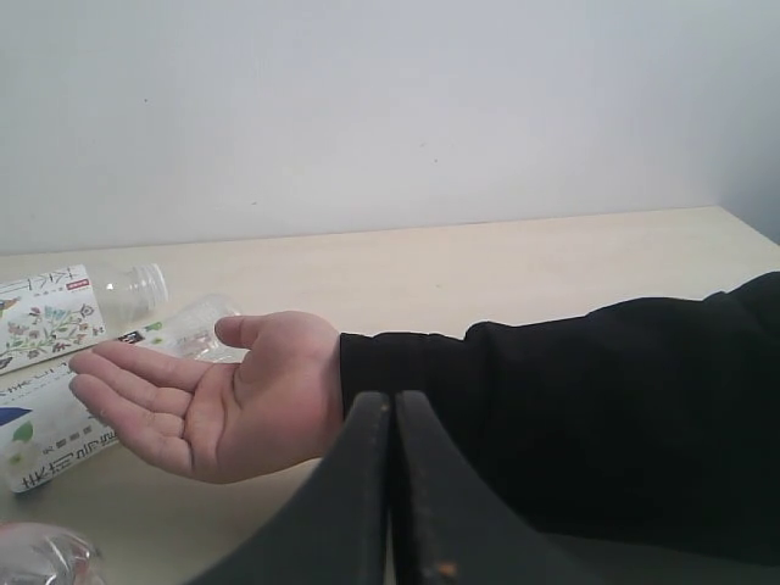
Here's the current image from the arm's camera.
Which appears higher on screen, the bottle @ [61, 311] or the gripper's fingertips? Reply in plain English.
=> The bottle @ [61, 311] is higher in the image.
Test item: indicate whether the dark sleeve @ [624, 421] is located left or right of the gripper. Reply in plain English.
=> Right, I think.
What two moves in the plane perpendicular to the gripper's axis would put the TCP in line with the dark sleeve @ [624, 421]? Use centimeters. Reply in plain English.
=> The gripper should go 9.2 cm right and 6.2 cm down.
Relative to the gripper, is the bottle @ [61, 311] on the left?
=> yes
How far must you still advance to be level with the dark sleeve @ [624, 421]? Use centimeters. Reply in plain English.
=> 9.4 cm ahead.
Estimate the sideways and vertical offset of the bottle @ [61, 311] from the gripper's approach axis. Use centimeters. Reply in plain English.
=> The alignment correction needed for the bottle @ [61, 311] in the gripper's frame is 24.3 cm left and 11.7 cm down.
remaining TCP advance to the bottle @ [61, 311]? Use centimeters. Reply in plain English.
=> Looks like 32.1 cm.
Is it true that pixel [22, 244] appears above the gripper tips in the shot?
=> Yes.
